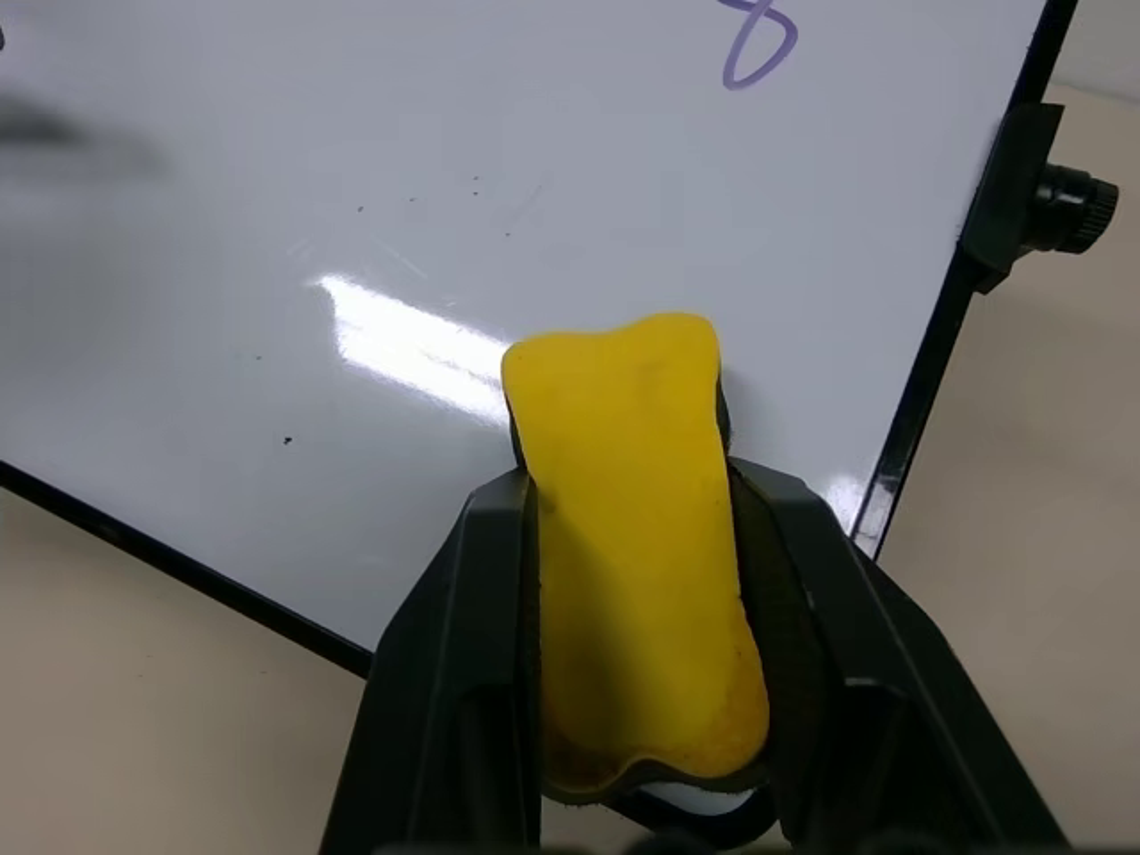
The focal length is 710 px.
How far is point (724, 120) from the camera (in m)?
0.142
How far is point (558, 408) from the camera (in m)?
0.102
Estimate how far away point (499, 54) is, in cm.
15.1
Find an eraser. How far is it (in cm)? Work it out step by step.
Position in the image: (635, 533)
Endpoints: (612, 330), (660, 774)
Apparent size = sqrt((660 - 612)^2 + (774 - 330)^2) = 447 px
True size ≈ 6.2 cm
Distance from the camera = focal length * true size / apparent size = 710 * 6.2 / 447 = 9.8 cm
